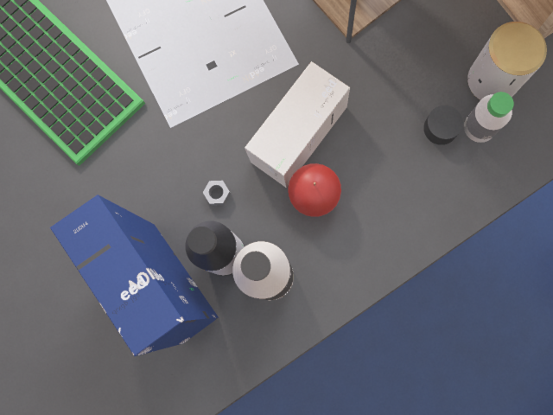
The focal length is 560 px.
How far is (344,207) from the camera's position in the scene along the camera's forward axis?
786 mm

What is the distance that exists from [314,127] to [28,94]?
0.419m

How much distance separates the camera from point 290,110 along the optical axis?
0.738 metres

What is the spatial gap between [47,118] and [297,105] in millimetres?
363

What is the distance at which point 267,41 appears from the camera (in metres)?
0.838

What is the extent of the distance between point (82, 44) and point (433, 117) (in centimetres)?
51.9

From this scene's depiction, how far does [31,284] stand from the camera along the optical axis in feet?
2.613

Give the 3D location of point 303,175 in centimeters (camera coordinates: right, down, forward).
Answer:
(3.6, -4.3, 73.5)

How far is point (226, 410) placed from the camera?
1617 millimetres

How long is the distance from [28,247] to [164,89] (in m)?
0.294

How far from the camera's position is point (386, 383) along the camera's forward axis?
5.245 ft

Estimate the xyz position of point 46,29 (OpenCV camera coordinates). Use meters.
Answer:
(-0.337, -0.260, 0.845)

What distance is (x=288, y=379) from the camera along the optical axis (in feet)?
5.313

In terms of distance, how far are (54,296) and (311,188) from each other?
0.385 m

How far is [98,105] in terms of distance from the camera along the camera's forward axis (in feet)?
2.687

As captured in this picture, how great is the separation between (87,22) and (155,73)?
13.4cm

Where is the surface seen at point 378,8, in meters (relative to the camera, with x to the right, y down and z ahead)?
(0.153, -0.297, 0.829)

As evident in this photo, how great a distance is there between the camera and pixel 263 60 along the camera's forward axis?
0.833 m
